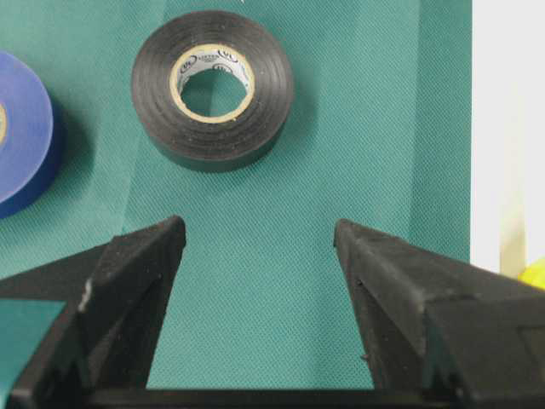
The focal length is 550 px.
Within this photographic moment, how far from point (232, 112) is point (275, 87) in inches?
0.88

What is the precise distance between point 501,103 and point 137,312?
0.686ft

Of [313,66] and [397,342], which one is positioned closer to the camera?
[397,342]

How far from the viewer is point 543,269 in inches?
9.18

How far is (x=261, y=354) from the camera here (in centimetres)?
23.3

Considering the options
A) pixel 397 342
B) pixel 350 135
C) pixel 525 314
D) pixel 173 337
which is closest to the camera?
pixel 525 314

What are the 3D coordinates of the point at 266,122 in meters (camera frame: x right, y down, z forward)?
(-0.001, -0.038, 0.236)

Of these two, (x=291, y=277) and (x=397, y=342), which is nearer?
(x=397, y=342)

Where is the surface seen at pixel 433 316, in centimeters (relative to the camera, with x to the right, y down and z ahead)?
(2.6, 1.6, 8.7)

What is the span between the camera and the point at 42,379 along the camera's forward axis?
7.7 centimetres

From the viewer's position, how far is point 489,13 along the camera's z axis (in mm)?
224

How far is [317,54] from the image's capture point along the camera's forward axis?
0.265 m

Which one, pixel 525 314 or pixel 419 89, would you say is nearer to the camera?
pixel 525 314

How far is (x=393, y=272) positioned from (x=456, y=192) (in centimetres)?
16.0

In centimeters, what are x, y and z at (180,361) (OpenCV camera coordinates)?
(-3.7, 6.2, 23.0)

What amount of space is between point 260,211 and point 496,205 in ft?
0.321

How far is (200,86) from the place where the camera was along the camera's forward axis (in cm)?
25.8

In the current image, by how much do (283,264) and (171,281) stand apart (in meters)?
0.103

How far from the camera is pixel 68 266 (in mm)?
106

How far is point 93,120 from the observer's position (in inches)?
9.89

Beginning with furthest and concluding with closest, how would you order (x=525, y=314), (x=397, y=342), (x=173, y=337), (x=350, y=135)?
(x=350, y=135) > (x=173, y=337) > (x=397, y=342) > (x=525, y=314)

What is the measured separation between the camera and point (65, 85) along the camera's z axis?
25.4 centimetres

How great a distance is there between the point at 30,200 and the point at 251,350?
0.376 ft
